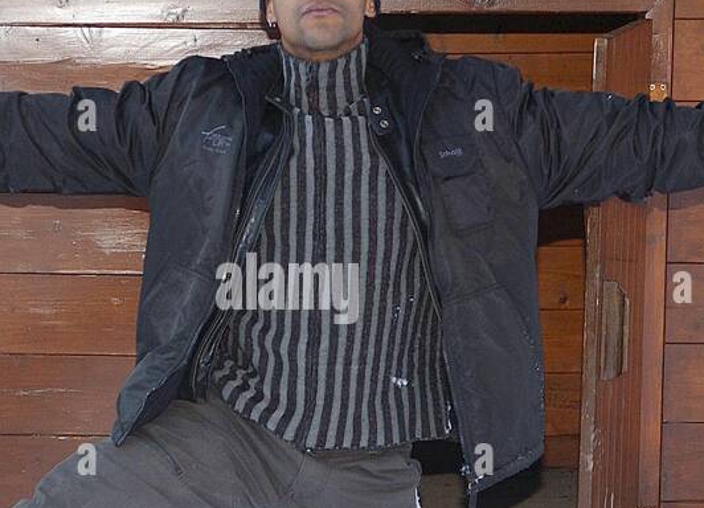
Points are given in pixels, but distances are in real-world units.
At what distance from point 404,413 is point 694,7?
1.84 metres

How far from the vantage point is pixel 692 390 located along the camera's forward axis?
5227 mm

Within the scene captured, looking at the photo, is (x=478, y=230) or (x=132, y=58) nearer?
(x=478, y=230)

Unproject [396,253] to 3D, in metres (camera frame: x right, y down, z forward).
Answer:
(0.10, 0.00, 3.92)

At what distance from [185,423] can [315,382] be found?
31cm

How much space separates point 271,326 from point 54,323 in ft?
4.90

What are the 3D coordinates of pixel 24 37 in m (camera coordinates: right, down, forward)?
(-0.97, -0.64, 5.09)

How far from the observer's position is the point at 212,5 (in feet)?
16.7

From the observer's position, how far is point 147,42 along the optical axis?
16.8ft

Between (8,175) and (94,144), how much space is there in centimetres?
22

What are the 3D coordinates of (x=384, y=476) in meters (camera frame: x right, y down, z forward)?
(0.08, 0.52, 3.99)

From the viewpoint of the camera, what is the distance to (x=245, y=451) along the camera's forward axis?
12.7 feet

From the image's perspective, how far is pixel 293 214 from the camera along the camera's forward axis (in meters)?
3.86

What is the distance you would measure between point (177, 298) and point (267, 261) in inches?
8.6

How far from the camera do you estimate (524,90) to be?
4082mm

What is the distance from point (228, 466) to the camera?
12.6 ft

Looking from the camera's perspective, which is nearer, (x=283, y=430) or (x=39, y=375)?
(x=283, y=430)

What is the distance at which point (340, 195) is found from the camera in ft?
12.8

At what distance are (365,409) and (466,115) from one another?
2.35 ft

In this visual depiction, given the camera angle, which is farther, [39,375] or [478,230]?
[39,375]

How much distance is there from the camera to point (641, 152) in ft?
13.4
